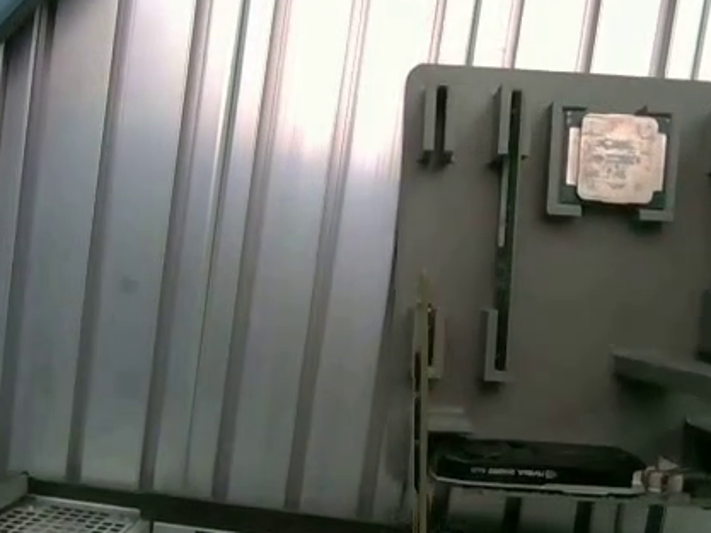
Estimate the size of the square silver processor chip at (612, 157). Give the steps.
Physical size ≈ 4.8 cm
Edges: (568, 154), (664, 162)
Apparent size = √((664 - 568)² + (162 - 154)²) = 96 px
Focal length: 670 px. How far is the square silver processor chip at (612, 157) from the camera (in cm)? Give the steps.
Depth = focal length · physical size / apparent size = 670 · 4.8 / 96 = 33.5 cm
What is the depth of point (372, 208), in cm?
35.2
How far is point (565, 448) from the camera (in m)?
0.316
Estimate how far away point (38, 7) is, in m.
0.342
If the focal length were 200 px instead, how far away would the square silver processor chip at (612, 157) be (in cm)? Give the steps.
Depth = focal length · physical size / apparent size = 200 · 4.8 / 96 = 10.0 cm
